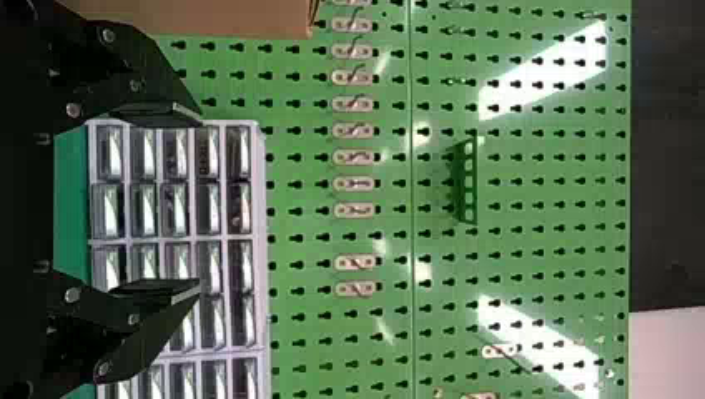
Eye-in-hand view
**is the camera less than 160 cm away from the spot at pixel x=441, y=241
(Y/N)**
Y

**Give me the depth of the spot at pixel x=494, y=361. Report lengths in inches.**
29.9

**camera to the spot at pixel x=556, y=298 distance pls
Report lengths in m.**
0.792

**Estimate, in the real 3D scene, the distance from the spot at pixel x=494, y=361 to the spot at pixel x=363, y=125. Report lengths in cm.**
56.8

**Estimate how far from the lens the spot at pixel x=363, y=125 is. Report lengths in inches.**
28.4

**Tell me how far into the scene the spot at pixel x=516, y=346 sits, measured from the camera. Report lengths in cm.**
76.6

